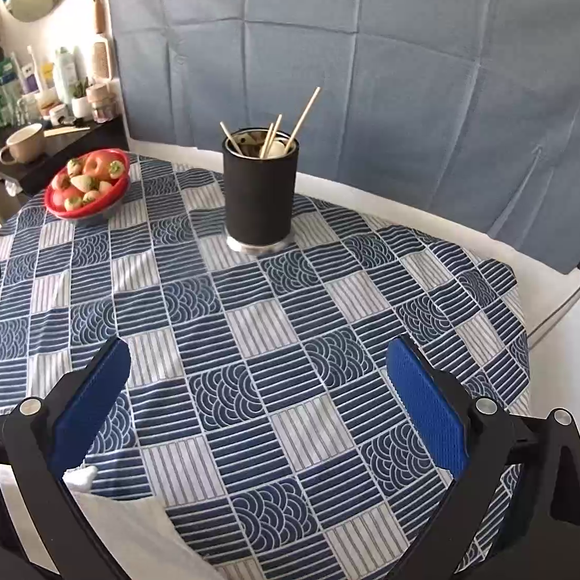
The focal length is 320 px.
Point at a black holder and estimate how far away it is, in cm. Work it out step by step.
Pixel: (259, 193)
Endpoints: (224, 196), (292, 198)
Size in pixels = sqrt((292 - 224)^2 + (198 - 196)^2) = 68 px
Real size: about 9.8 cm
Distance from the camera = focal length * real size / size in pixels = 320 * 9.8 / 68 = 46.1 cm
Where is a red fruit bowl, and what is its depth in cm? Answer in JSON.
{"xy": [120, 186], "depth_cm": 51.1}
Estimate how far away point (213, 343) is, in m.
0.386
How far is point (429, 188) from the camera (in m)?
0.534
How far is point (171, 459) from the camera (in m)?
0.279
